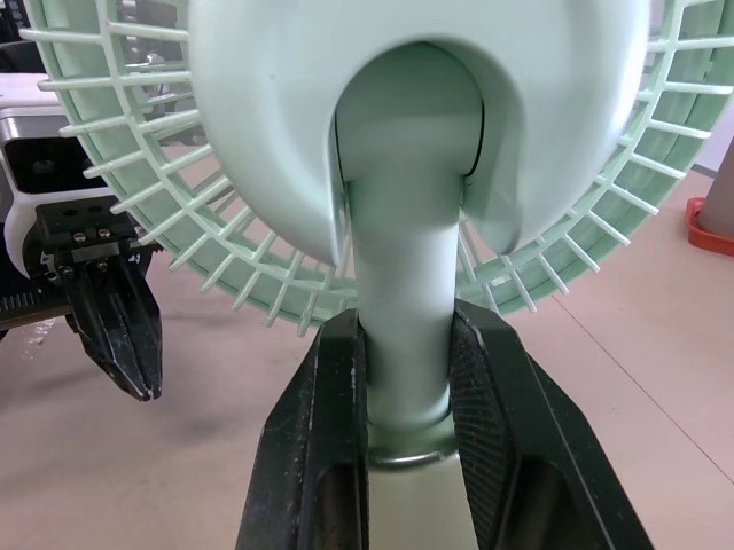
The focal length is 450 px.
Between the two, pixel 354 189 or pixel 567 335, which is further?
pixel 567 335

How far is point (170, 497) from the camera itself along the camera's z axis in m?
0.197

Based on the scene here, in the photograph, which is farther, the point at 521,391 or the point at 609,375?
the point at 609,375

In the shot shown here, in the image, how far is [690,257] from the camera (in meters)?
0.412

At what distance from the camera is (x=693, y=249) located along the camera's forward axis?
42.6cm

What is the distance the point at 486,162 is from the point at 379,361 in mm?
42

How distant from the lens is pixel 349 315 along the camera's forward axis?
0.280ft

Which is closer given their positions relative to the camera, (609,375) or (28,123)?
(28,123)

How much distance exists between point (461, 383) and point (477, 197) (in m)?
0.033

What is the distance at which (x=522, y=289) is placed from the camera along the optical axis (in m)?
0.104

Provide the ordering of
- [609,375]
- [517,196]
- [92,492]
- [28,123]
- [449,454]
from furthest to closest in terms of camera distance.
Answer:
1. [609,375]
2. [92,492]
3. [28,123]
4. [449,454]
5. [517,196]

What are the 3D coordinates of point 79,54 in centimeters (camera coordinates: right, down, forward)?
(-5.4, -4.1, 8.3)

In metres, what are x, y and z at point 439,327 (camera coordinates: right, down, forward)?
(0.013, 0.009, 0.083)

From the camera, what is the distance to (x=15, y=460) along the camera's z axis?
0.687 ft

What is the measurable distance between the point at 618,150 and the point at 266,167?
3.05 inches

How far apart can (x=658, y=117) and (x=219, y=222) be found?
96 mm

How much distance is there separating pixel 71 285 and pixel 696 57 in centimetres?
22.2

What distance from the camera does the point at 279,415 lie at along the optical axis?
2.55 inches

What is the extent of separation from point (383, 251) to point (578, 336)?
0.277 metres

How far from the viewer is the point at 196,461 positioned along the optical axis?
0.213 meters

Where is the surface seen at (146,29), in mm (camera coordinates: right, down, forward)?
(-39, -43, 78)

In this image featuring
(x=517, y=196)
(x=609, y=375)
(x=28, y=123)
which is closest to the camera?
(x=517, y=196)

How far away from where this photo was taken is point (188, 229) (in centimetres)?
9.6
